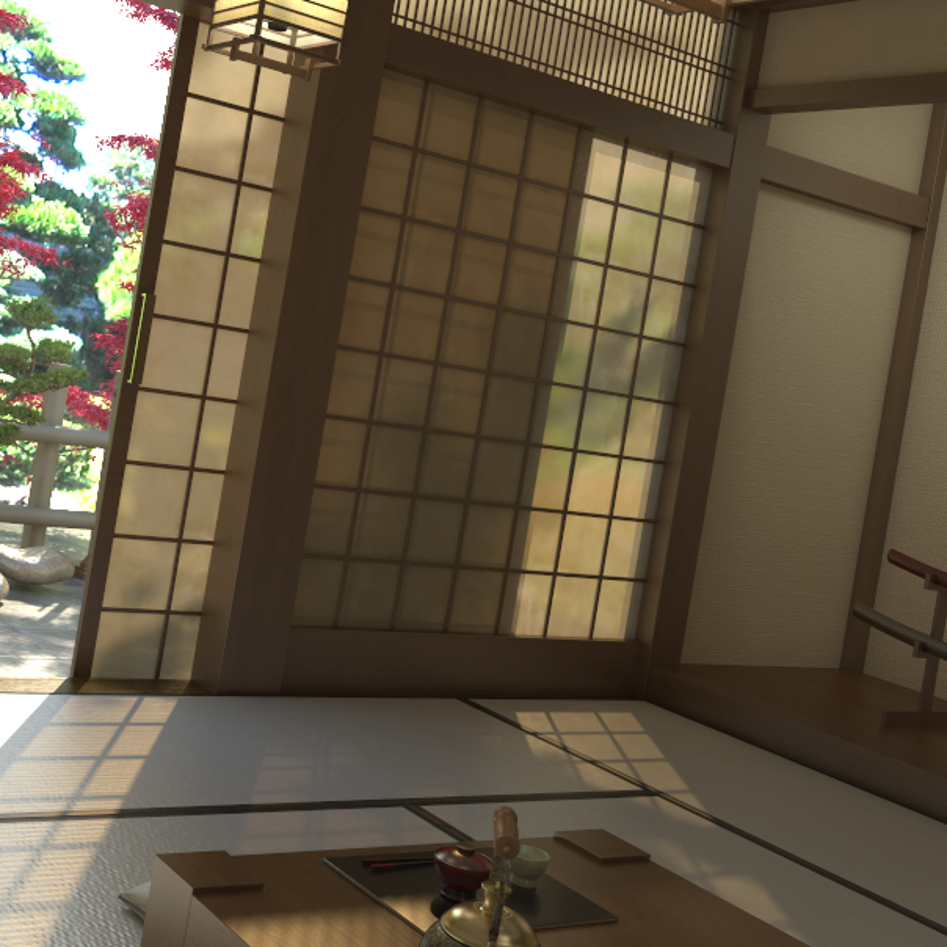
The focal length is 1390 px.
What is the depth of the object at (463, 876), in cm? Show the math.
Edges: (434, 864), (492, 864)
True size ≈ 9.4 cm
Size in the image = 492 − 434 = 58 px
Depth = focal length × true size ÷ size in the image = 1390 × 9.4 ÷ 58 = 225.3 cm
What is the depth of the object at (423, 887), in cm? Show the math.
Edges: (331, 869), (617, 917)
True size ≈ 48.4 cm
Size in the image = √((617 − 331)² + (917 − 869)²) = 290 px
Depth = focal length × true size ÷ size in the image = 1390 × 48.4 ÷ 290 = 232.0 cm
